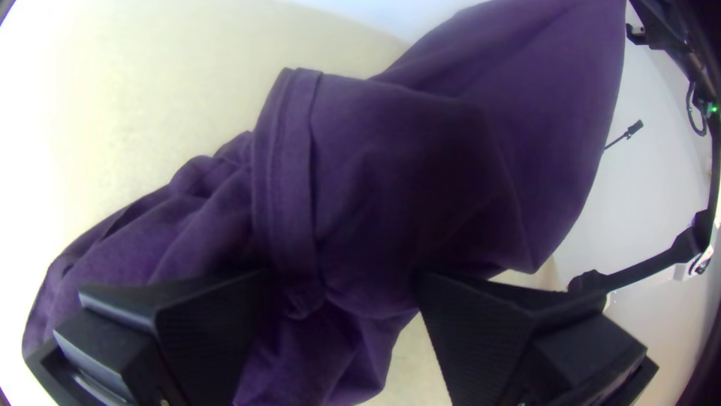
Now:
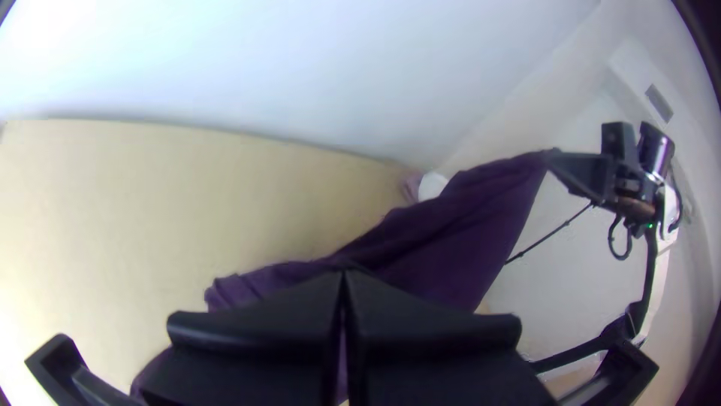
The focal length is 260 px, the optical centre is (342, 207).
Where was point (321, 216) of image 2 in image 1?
[355, 68]
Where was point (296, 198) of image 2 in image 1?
[323, 46]
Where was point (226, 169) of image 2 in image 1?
[233, 15]
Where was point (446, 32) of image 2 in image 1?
out of view
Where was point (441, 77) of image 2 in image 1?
out of view
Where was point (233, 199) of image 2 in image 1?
[241, 37]
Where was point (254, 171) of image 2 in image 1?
[269, 19]
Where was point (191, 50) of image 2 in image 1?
out of view
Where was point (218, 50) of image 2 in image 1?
out of view
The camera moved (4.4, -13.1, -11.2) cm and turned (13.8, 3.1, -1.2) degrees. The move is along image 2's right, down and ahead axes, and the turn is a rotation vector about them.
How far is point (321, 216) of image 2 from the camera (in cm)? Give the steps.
Match in image 1: (355, 68)
Lens distortion: too large to triangulate
Depth by eye ≈ 48.9 cm
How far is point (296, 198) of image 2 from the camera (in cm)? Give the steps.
Match in image 1: (323, 46)
Lens distortion: too large to triangulate
Depth by eye ≈ 47.8 cm
